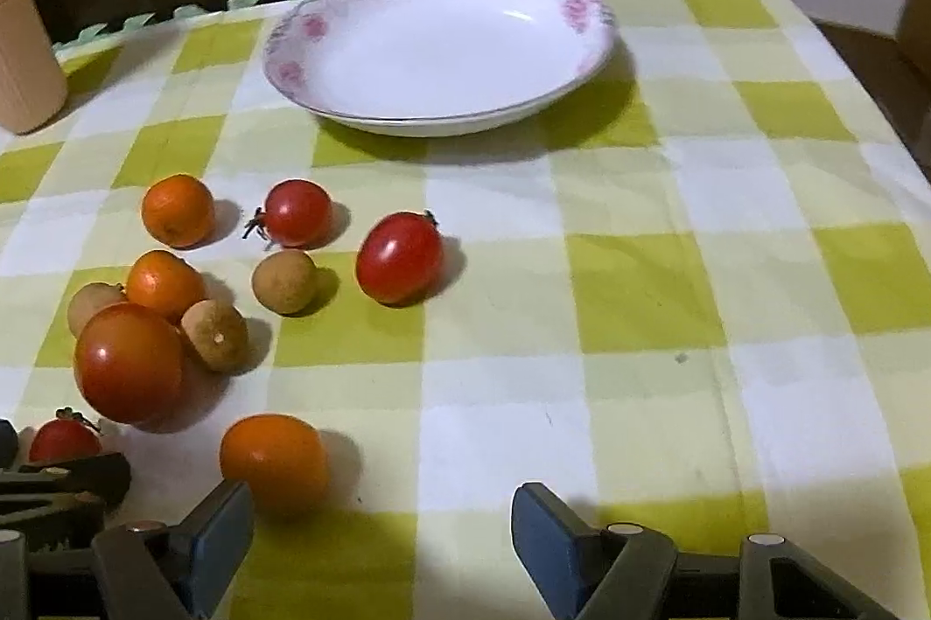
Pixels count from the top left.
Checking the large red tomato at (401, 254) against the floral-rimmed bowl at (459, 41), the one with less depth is the large red tomato.
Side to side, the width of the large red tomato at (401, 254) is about 3.1 cm.
